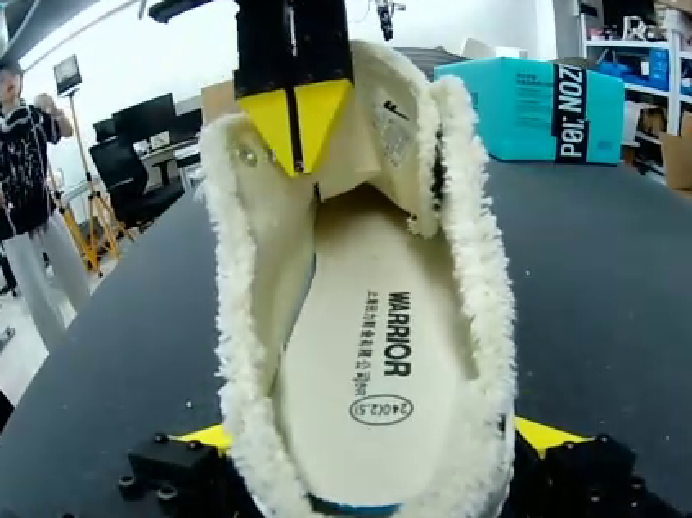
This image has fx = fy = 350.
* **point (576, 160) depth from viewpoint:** 40.1 cm.
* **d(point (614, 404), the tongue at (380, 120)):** 15.2 cm.
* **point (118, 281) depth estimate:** 25.6 cm.
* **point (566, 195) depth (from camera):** 29.4 cm.
